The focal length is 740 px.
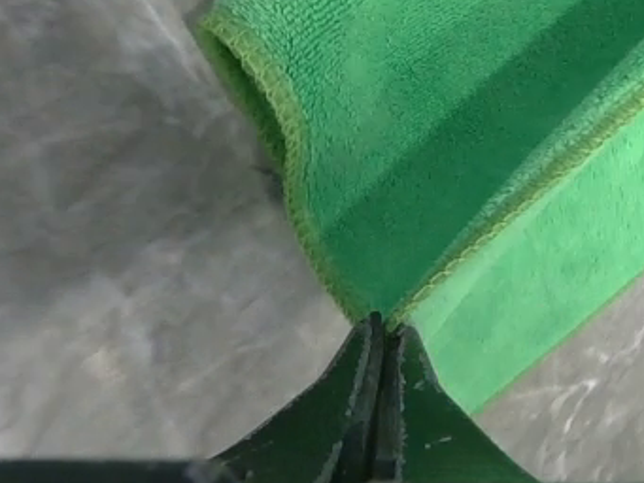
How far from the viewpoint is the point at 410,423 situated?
0.300ft

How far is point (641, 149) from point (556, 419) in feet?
0.36

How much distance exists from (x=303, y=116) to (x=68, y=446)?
9.7 cm

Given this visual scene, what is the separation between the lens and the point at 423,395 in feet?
0.33

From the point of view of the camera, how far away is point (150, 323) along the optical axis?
0.592 feet

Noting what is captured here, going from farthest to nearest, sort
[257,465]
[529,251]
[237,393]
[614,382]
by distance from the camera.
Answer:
1. [614,382]
2. [529,251]
3. [237,393]
4. [257,465]

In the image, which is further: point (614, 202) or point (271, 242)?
point (614, 202)

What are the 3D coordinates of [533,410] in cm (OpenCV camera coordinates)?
(7.9, 6.3, 26.7)

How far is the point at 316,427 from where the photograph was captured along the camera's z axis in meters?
0.09

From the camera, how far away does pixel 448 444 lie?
8.5cm

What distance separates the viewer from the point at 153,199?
6.63 inches

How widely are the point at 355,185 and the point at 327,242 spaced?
0.01 m

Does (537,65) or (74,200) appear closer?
(74,200)

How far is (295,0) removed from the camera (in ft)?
0.52

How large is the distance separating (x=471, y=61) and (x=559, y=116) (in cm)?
2.7

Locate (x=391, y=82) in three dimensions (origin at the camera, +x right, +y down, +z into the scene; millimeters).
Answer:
(17, -38, 176)

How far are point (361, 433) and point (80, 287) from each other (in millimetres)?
99

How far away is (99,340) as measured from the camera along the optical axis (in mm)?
176

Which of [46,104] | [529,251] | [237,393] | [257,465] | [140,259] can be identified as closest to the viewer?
[257,465]

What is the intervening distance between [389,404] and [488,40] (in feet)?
0.37

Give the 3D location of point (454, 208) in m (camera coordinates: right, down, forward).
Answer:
(0.033, -0.008, 0.181)

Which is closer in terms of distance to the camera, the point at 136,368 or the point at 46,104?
the point at 46,104

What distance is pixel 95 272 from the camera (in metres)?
0.17
